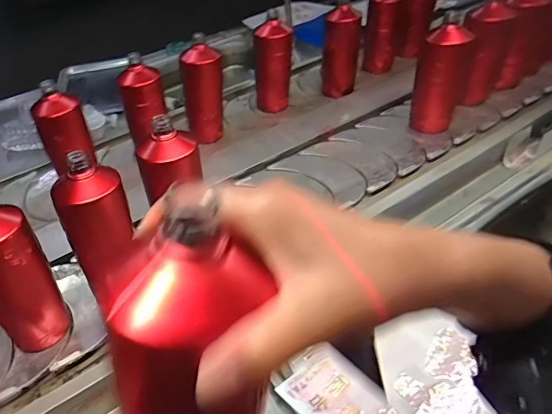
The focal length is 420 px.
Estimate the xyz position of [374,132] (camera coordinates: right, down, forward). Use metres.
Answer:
(0.186, -0.149, 0.860)

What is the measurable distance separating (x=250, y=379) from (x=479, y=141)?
2.570 feet

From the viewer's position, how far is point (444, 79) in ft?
2.562

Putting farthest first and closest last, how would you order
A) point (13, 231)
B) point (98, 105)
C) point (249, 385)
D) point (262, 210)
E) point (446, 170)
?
point (98, 105) > point (446, 170) > point (13, 231) > point (262, 210) > point (249, 385)

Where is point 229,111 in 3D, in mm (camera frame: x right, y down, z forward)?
(-110, -220, 945)

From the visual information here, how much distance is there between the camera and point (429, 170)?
75.5 centimetres

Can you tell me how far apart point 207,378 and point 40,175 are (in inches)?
29.91

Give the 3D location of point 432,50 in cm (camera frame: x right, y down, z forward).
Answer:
(25.8, -26.7, 75.4)

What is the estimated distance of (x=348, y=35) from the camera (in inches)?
35.34

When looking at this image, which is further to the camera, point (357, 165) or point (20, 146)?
point (20, 146)

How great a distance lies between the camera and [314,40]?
3.804 feet

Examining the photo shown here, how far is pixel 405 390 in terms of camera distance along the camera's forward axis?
480mm

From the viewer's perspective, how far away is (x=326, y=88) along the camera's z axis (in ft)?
3.239

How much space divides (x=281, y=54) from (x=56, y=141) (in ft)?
1.563

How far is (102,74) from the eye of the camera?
1189mm

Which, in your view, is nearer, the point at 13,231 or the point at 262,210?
the point at 262,210

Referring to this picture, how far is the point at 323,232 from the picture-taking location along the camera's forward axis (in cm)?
18.6

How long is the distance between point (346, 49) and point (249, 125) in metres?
0.260

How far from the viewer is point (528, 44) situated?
0.883 m

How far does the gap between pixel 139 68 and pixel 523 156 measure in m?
0.727

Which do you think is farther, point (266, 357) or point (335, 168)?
point (335, 168)

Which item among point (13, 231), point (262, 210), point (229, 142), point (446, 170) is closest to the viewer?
point (262, 210)

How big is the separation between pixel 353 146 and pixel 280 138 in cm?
13.9
